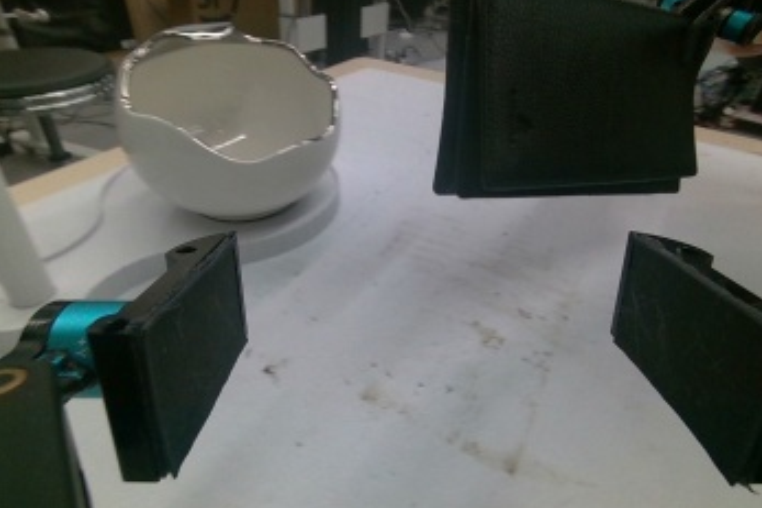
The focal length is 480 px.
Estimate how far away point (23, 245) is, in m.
0.229
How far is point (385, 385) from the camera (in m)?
0.230
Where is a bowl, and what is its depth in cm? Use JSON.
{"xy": [227, 104], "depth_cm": 34.0}
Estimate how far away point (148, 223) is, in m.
0.306
